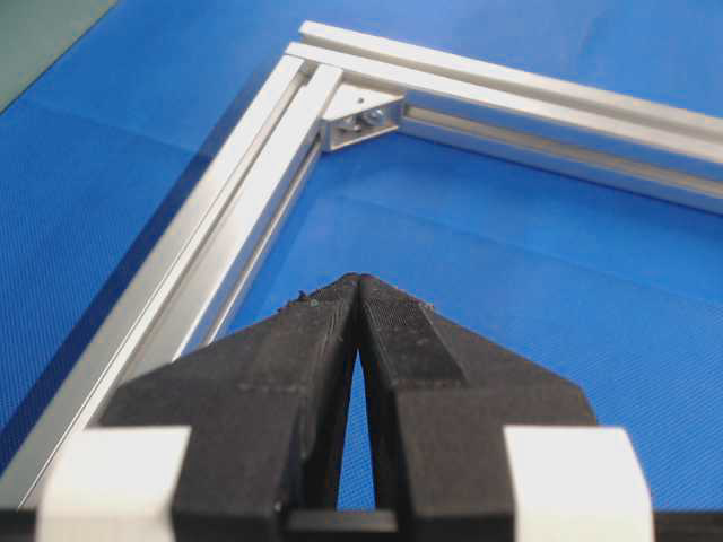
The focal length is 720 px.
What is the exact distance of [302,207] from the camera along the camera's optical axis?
30.7 centimetres

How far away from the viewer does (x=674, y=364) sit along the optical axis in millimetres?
271

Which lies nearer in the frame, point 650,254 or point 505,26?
point 650,254

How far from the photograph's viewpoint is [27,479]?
7.48 inches

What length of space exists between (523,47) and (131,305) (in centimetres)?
26.3

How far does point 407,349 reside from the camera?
0.308ft

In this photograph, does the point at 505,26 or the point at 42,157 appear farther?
the point at 505,26

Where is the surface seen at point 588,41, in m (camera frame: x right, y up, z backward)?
(0.132, 0.124, -0.396)

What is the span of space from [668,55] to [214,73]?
24.5 centimetres

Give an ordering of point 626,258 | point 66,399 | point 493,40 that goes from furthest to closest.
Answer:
1. point 493,40
2. point 626,258
3. point 66,399

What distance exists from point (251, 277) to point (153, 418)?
0.671 ft

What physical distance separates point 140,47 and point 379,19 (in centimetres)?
13.0

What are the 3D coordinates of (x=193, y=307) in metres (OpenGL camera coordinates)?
(-0.051, -0.014, -0.237)

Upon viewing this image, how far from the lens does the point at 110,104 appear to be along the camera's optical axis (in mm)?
343

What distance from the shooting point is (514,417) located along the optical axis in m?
0.071

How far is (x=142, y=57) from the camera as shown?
0.367 meters

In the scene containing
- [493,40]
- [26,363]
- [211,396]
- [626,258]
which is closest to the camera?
[211,396]

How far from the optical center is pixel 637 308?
0.934 feet

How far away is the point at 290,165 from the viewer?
288 mm

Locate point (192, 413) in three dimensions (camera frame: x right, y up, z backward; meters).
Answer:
(-0.016, -0.015, -0.072)

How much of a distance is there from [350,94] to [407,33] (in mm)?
96

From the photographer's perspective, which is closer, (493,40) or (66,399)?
(66,399)

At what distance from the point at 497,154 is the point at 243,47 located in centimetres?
14.7
